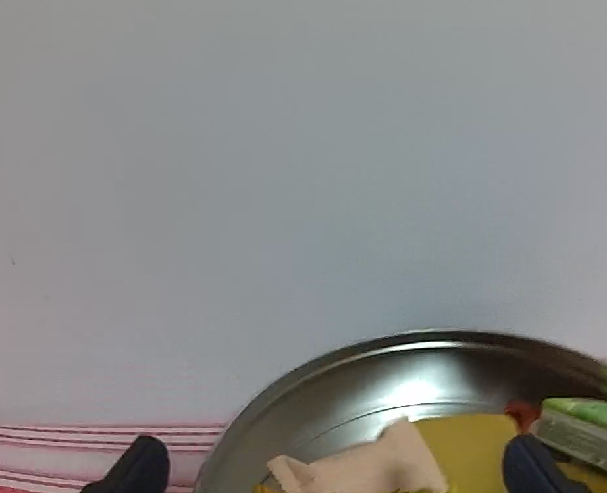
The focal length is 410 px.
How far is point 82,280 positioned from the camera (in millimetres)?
318

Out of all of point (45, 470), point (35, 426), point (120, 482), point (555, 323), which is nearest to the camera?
point (120, 482)

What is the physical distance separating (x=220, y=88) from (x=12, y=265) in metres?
0.24

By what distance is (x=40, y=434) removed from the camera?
311mm

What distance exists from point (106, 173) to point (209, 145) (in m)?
0.09

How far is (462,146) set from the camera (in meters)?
0.31

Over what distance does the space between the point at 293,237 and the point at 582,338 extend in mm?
364

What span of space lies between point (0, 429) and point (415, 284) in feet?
1.50

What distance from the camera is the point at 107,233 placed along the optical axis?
308mm

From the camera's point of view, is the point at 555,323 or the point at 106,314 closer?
the point at 106,314

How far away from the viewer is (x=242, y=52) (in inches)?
10.80

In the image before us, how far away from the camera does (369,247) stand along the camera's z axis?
333 mm

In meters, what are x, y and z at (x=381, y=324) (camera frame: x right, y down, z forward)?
(0.070, 0.070, 0.357)

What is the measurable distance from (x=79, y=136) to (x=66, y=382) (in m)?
0.24

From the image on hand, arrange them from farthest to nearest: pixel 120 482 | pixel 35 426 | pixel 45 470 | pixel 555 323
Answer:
pixel 555 323 → pixel 35 426 → pixel 45 470 → pixel 120 482

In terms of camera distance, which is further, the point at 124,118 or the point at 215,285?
the point at 215,285

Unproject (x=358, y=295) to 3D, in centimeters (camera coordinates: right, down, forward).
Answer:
(4.7, 4.2, 34.5)

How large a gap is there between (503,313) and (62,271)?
1.382 ft

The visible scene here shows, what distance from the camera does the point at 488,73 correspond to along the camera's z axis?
0.29 meters

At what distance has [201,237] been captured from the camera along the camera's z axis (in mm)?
318

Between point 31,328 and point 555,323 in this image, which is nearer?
point 31,328

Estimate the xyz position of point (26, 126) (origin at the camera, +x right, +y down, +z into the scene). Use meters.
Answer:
(-0.230, -0.111, 0.271)

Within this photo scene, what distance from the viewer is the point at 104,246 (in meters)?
0.31
